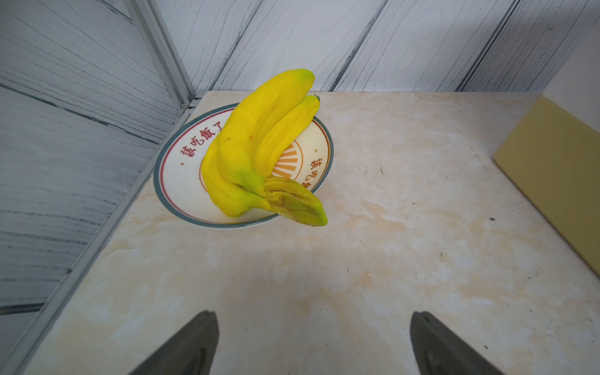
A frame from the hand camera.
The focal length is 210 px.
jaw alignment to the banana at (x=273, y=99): 34 millimeters left, then 76 millimeters up
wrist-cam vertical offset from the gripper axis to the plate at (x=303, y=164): 10 millimeters up
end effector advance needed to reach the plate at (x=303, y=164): 175 millimeters
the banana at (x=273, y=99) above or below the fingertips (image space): above
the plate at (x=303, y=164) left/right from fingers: 4 millimeters left
